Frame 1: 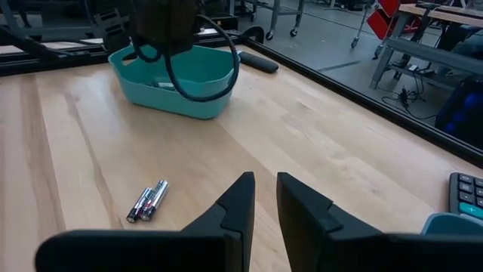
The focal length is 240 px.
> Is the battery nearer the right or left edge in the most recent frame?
left
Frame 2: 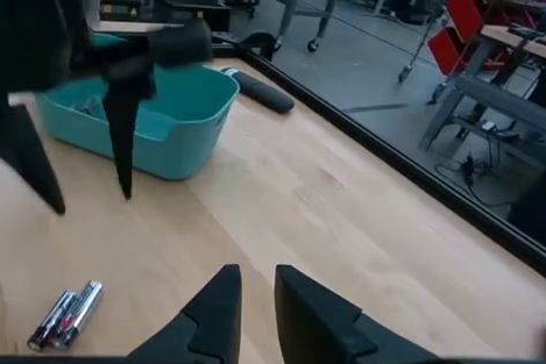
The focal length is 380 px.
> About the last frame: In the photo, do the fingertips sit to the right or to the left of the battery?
right
